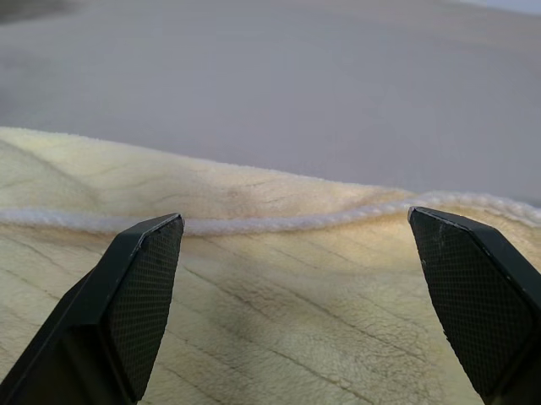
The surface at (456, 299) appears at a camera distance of 7.9 cm.
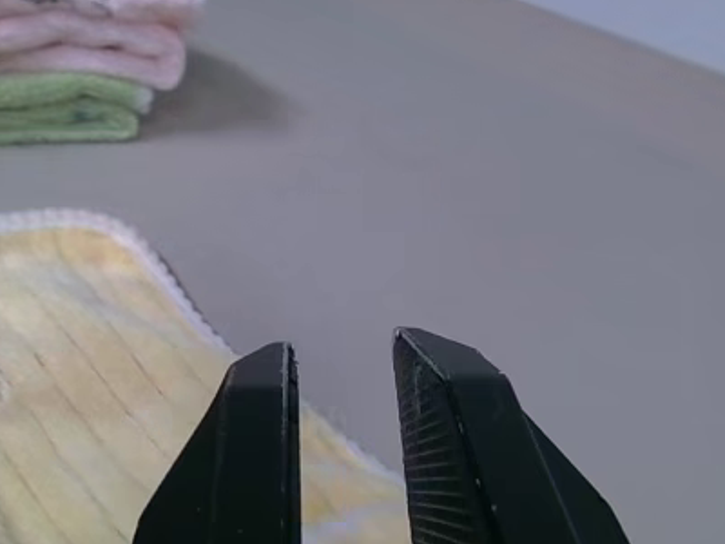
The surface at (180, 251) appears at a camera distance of 30.6 cm.
